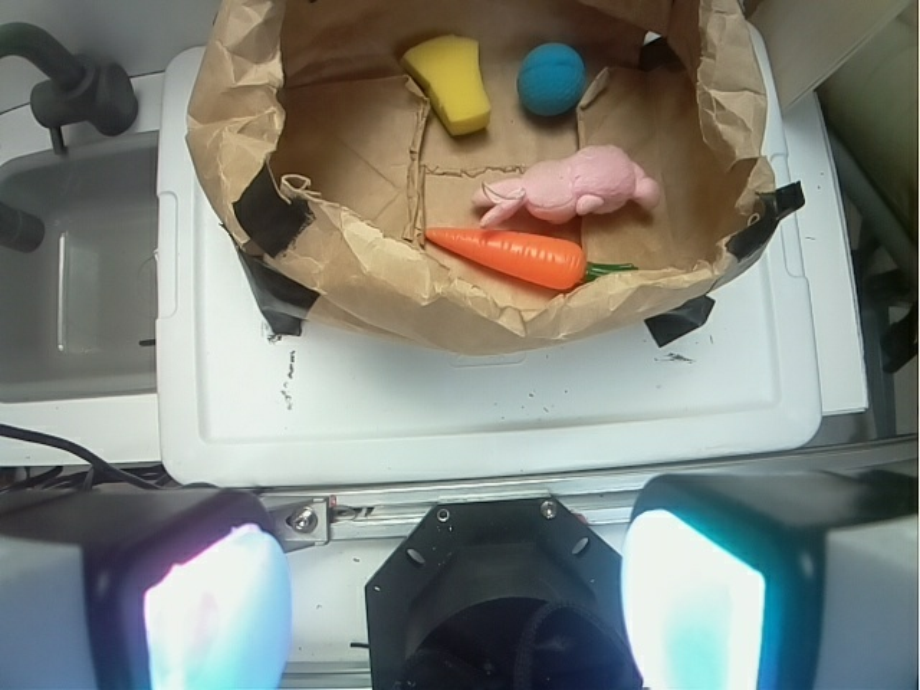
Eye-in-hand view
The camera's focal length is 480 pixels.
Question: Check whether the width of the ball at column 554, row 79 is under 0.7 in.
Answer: No.

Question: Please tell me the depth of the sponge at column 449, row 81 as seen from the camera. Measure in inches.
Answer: 11.0 in.

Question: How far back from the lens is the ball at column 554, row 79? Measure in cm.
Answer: 27.1 cm.

